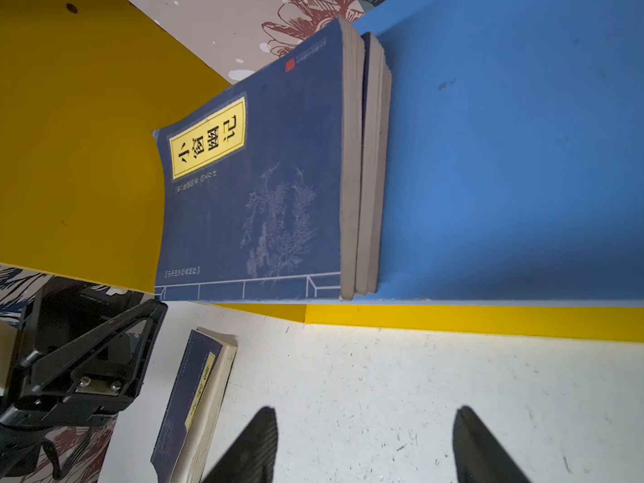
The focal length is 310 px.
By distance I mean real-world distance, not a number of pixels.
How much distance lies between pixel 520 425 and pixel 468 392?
40 mm

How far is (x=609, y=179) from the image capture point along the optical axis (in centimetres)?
9.3

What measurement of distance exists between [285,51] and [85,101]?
40.2 centimetres

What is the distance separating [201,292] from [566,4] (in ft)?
0.775

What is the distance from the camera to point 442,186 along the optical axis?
0.138 meters

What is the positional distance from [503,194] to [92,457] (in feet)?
2.844

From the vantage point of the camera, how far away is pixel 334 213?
0.456 feet

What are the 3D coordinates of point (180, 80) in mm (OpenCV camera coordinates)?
(-118, -129, 285)

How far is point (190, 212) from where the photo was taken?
231mm

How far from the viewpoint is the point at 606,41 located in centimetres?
10.6

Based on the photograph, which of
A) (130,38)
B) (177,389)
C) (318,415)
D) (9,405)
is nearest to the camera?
(9,405)

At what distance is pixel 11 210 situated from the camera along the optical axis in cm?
20.7

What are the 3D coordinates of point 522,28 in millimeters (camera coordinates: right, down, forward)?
(95, -94, 133)

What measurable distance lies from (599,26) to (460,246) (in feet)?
0.328

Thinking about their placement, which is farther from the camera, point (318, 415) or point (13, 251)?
point (318, 415)

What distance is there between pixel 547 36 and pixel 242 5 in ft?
1.680

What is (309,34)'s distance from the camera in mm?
513

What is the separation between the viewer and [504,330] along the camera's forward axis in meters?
0.215

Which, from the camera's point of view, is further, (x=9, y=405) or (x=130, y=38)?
(x=130, y=38)

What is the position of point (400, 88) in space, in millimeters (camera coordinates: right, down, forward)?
(47, -85, 176)

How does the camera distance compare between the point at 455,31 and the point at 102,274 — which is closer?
the point at 455,31

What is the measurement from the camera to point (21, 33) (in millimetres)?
219

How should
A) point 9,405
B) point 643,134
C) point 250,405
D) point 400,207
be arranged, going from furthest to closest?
point 250,405 > point 9,405 > point 400,207 > point 643,134
